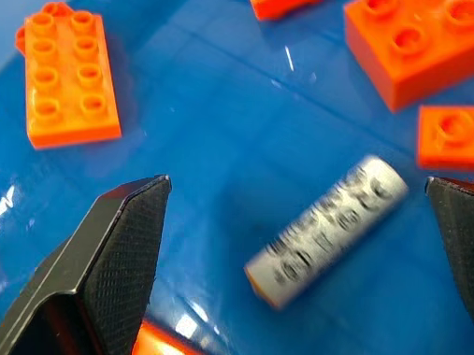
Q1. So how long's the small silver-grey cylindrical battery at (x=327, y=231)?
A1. 0.050 meters

